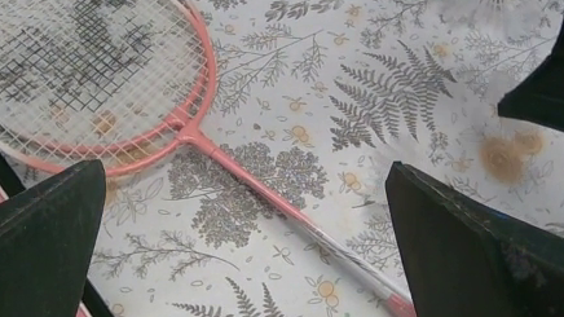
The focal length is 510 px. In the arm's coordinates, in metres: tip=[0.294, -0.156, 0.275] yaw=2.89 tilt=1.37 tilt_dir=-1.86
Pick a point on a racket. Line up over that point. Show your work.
Racket: at (73, 58)
Where the gripper would land: (178, 295)
Offset right in the image ~ -0.104 m
Offset up in the image ~ 0.187 m
Image right, in the arm's axes = (cos(yaw), sin(yaw)) = (cos(2.89), sin(2.89)) = (-0.969, 0.249)
Image up, in the arm's axes = (-sin(yaw), cos(yaw)) = (-0.249, -0.969)
Move = offset right * image right + offset up * image up = -0.104 * (-0.969, 0.249) + 0.187 * (-0.249, -0.969) = (0.054, -0.207) m
Target = tip + move = (0.294, -0.156) + (0.054, -0.207) = (0.348, -0.363) m
Distance to move = sqrt(0.054**2 + (-0.207)**2) = 0.214 m
Lined up already (within 0.02 m)? 0.214 >= 0.02, so no
